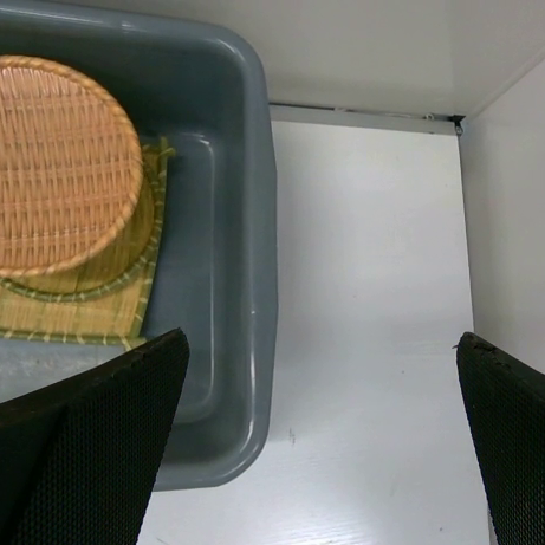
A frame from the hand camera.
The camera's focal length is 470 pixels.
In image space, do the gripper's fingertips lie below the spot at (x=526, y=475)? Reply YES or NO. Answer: NO.
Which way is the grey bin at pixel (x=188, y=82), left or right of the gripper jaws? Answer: left
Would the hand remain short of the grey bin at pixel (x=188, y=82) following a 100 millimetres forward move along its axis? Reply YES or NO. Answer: YES.
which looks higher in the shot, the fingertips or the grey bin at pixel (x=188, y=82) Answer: The grey bin at pixel (x=188, y=82).
